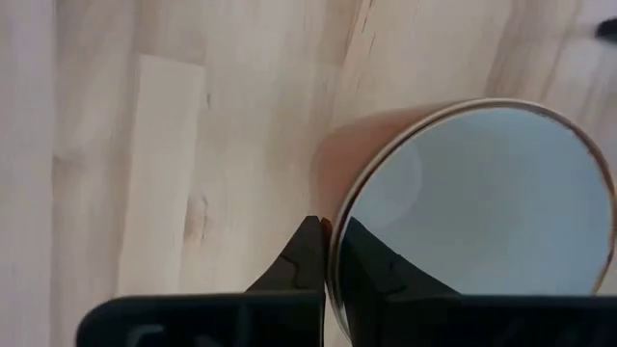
The range from the camera to the point at (308, 201) is 9.5 inches.
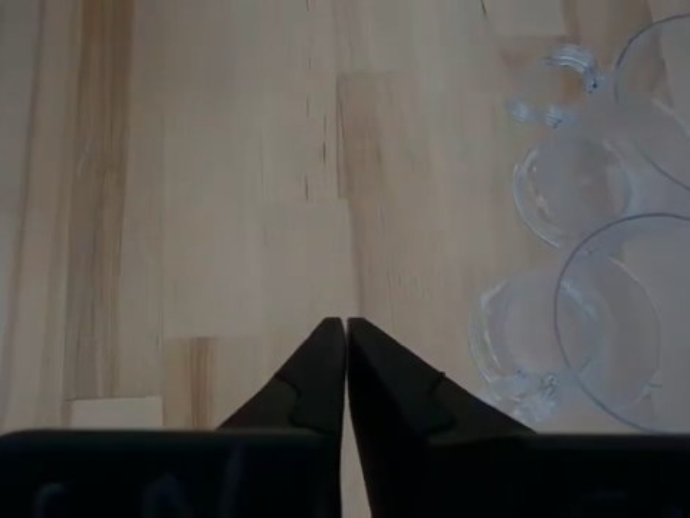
The range from the camera to the point at (201, 135) is 9.3 inches.
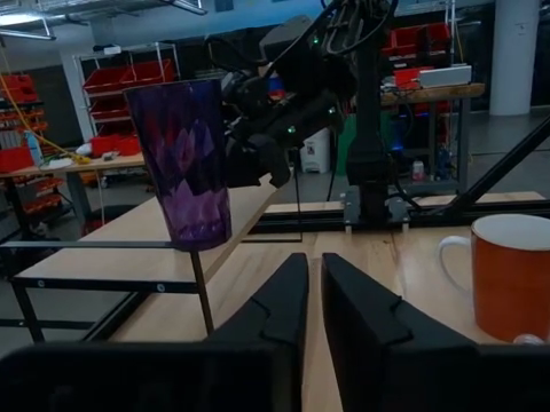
The range from the camera to the point at (354, 250) is 25.8 inches.
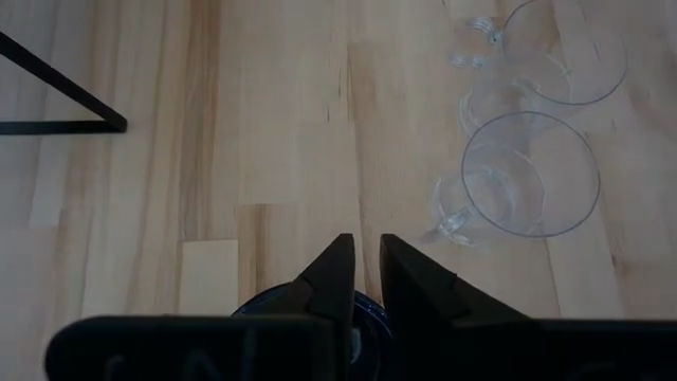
The range from the camera to the point at (431, 199) is 10.3 inches.
